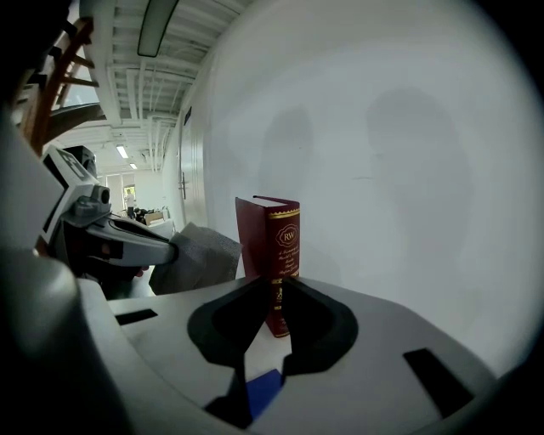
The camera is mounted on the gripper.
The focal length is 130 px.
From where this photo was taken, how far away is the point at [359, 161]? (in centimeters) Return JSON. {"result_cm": 22.7}
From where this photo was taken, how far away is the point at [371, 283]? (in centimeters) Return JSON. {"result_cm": 22.8}
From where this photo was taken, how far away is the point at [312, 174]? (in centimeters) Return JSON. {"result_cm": 30.9}
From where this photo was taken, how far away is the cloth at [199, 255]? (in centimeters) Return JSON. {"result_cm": 14.9}
